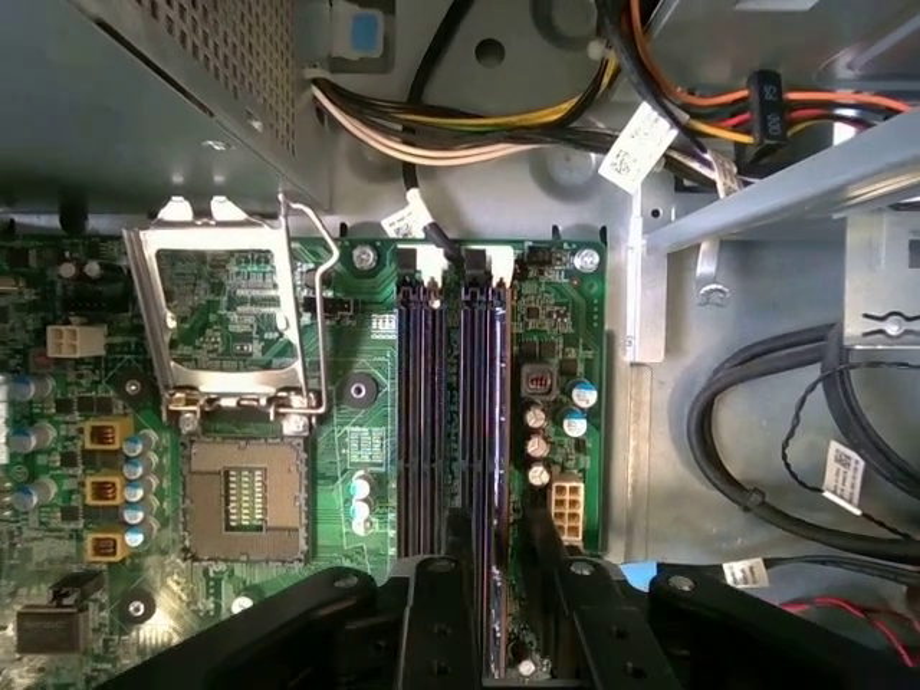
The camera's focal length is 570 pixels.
- Would a rightward swipe starting at the open processor socket, as seen by the camera, head toward the ram?
A) no
B) yes
- B) yes
- With the camera turning leftward, would whatever is at the centre of the current view leave the shot earlier or later than the open processor socket?
A) earlier
B) later
- A) earlier
